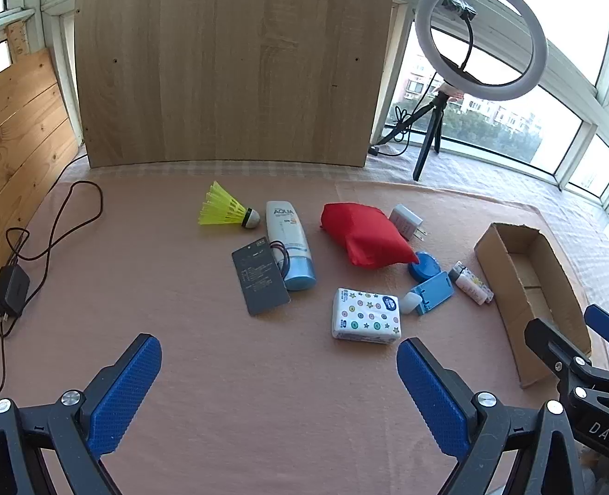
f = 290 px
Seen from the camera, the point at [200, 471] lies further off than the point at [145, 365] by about 10.3 centimeters.
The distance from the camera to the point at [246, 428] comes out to 22.7 centimeters.
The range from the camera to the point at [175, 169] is 45.8 centimeters.
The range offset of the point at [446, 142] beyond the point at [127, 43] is 36.9 centimeters.
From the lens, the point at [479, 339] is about 32.5 centimeters away.
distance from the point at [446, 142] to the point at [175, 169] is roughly 67.7 centimeters
